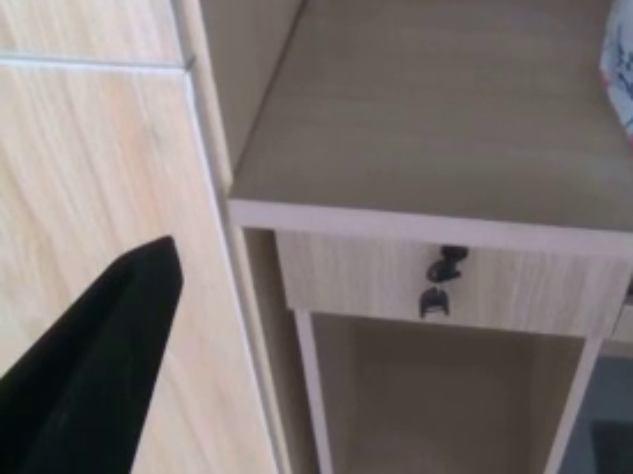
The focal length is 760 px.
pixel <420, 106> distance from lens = 62 centimeters
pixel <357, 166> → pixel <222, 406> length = 30 centimeters
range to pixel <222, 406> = 74 centimeters
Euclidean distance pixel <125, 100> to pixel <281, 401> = 36 centimeters
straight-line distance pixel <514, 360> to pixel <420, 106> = 54 centimeters
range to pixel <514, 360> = 103 centimeters
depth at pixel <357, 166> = 57 centimeters
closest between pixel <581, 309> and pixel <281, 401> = pixel <581, 309>
